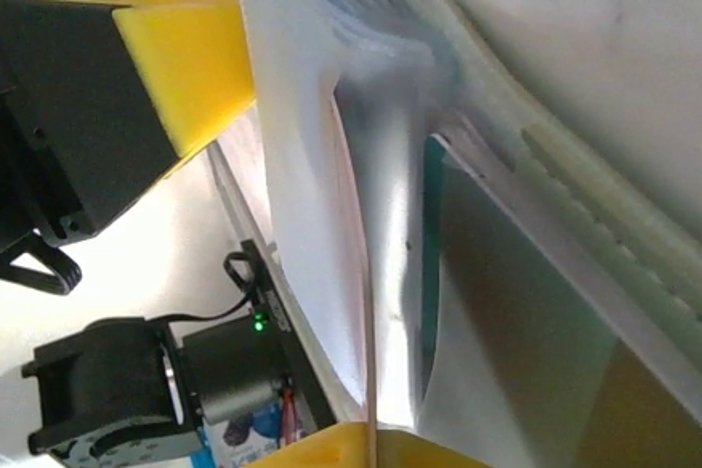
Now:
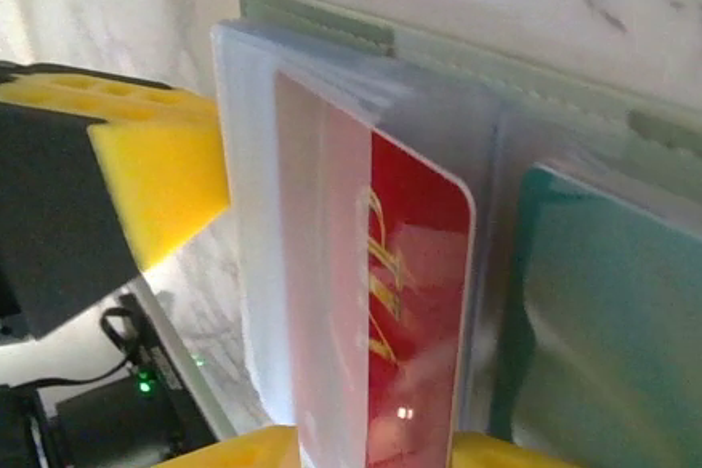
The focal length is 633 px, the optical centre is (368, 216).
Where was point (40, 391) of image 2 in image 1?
[171, 325]
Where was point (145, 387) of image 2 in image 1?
[259, 326]
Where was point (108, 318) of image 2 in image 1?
[231, 261]
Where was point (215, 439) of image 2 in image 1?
[314, 380]
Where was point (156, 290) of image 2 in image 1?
[263, 238]
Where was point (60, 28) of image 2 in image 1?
out of view
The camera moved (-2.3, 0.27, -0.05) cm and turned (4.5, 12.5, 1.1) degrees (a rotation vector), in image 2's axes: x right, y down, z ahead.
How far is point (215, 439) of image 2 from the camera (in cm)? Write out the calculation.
In image 1: (314, 380)
Lens distortion: small
Corrected for the turn = (314, 380) rotated by (-4.5, -12.5, -1.1) degrees = (171, 446)
Parallax in x = 171 − 215 = -44 px
Pixels from centre = 171 − 368 = -197 px
Depth = (focal length × move right − pixels from centre × move ahead) ÷ parallax = (633 × (-2.3) − (-197) × (-0.05)) ÷ (-44) = (-1455.9 − 9.85) ÷ (-44) = -1465.75 ÷ (-44) = 33.3 cm
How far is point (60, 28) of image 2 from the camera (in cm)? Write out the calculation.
In image 1: out of view, so can't triangulate
Depth ≈ 40.4 cm
